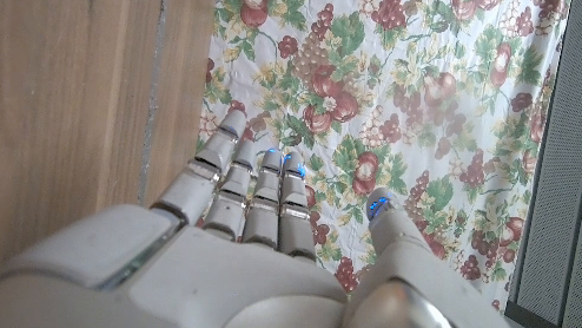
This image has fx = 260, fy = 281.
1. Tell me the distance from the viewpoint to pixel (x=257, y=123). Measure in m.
0.586 m
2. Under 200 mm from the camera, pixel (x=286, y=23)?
no
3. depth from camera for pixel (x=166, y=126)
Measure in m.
0.361 m
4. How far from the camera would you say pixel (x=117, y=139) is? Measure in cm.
23.7 cm
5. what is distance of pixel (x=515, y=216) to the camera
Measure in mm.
686 mm
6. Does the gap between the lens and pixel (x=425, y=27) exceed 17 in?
yes
